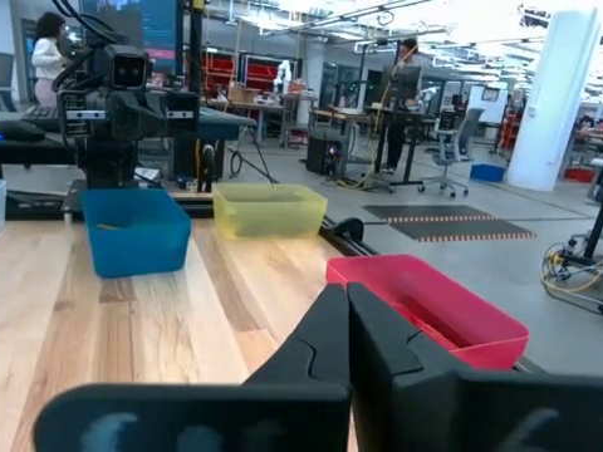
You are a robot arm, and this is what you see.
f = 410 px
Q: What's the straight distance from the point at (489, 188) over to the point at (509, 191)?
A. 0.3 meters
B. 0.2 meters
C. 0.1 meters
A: B
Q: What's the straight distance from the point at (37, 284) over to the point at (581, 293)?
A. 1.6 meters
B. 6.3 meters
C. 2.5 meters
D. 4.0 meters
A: C
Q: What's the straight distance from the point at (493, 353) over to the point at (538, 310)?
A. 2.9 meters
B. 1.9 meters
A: B
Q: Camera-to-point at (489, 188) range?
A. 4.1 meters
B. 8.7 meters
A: A
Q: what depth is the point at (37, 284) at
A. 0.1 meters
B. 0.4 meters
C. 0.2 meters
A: B
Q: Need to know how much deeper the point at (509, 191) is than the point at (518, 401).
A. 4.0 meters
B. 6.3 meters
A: A
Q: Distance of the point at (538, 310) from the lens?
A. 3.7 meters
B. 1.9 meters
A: B
